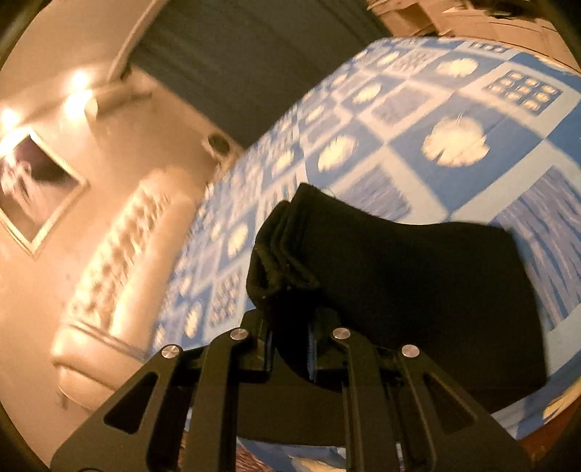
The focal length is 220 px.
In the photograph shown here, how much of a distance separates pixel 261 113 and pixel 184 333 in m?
2.81

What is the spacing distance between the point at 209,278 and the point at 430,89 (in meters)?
0.94

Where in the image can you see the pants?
(399, 283)

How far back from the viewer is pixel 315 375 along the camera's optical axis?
0.06 metres

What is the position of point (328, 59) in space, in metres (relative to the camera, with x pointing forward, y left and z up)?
(2.069, -0.456, 2.143)

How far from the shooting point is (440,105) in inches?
13.51

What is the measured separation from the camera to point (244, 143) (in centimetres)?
302.7

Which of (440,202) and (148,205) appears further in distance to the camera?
(148,205)

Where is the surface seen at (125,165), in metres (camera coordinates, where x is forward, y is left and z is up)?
(1.654, 1.615, 0.686)

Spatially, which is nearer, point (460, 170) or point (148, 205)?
point (460, 170)

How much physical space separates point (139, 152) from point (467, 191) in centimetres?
257.0

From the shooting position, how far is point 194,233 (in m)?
1.44

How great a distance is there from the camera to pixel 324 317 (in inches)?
3.42

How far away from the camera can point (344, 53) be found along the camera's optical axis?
6.514 ft

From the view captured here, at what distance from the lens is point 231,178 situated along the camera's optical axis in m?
1.54

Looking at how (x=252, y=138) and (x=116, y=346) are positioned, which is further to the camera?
(x=252, y=138)

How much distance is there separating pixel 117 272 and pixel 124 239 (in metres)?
0.27

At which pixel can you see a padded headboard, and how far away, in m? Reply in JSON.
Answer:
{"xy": [120, 261], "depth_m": 1.125}

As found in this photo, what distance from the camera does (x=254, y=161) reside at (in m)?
1.26

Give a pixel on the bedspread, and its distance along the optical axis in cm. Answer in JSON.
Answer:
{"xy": [454, 109], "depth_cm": 30.7}
